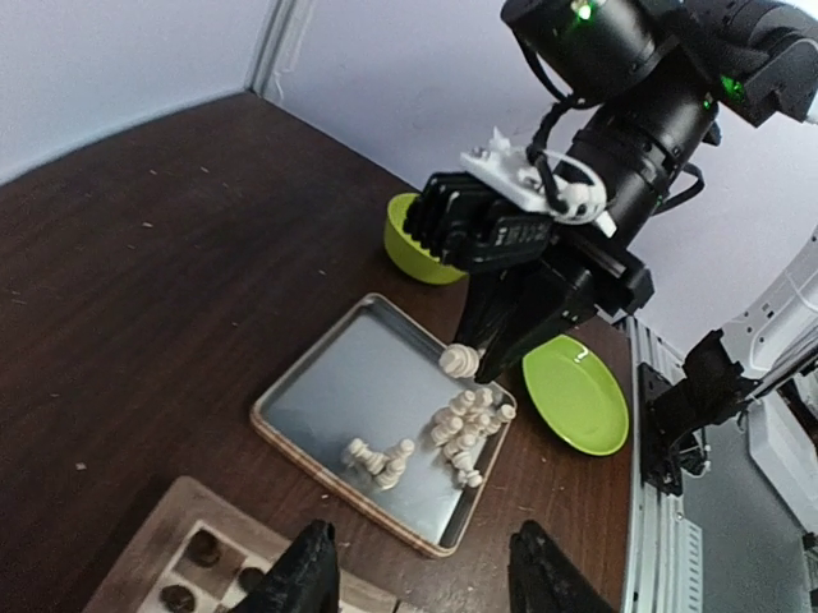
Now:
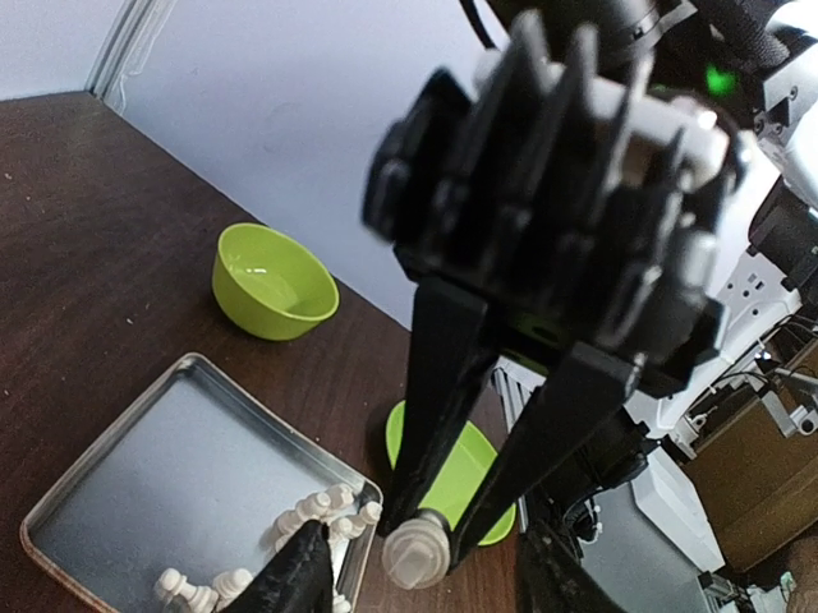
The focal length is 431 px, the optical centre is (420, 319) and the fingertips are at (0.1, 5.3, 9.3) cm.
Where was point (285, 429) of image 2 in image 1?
[444, 350]
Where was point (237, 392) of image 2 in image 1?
[407, 322]
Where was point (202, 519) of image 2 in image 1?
[381, 410]
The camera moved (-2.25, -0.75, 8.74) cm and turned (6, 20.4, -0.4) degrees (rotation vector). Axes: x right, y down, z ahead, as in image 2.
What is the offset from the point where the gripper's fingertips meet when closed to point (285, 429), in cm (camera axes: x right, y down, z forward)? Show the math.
Match in image 1: (444, 350)
Lens distortion: too large to triangulate
Depth: about 27.4 cm
Right of the camera: about -9.1 cm
Down from the camera: about 7.4 cm
From the fingertips = (right, down, depth) - fingertips = (-9.1, 7.4, 27.4) - (0.1, 5.3, 9.3) = (-9.2, 2.1, 18.1) cm
If I closed now, would that point be between the fingertips? no
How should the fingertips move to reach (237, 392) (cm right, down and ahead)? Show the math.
Match in image 1: (407, 322)
Lens distortion: too large to triangulate
Depth: about 27.0 cm
Right of the camera: about -12.4 cm
Down from the camera: about 5.0 cm
From the fingertips = (right, down, depth) - fingertips = (-12.4, 5.0, 27.0) - (0.1, 5.3, 9.3) = (-12.5, -0.3, 17.7) cm
If I closed now, would that point be between the fingertips? no
